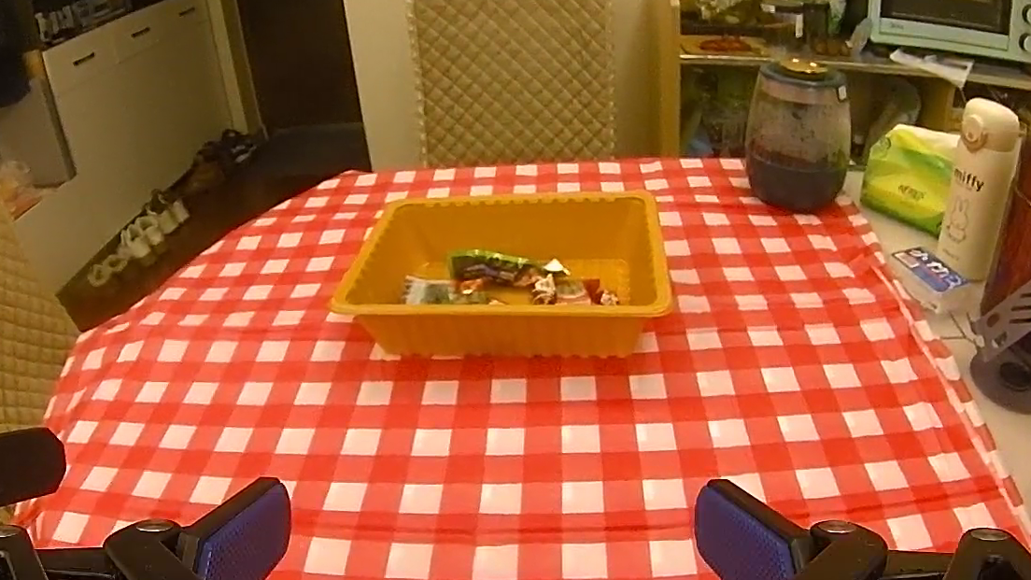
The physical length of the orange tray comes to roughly 11.2 in.
